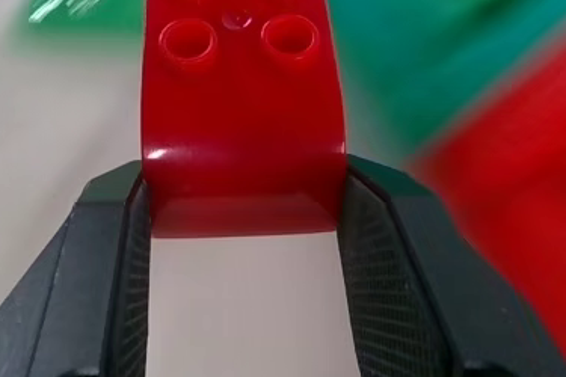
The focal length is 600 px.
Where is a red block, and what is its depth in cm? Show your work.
Position in the image: (243, 86)
Edges: (141, 89), (339, 82)
Apparent size = sqrt((339 - 141)^2 + (89 - 82)^2) = 198 px
Real size: about 3.1 cm
Depth = focal length * real size / apparent size = 600 * 3.1 / 198 = 9.4 cm
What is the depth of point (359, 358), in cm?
8.4
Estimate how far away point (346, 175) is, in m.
0.092
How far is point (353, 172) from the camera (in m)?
0.090
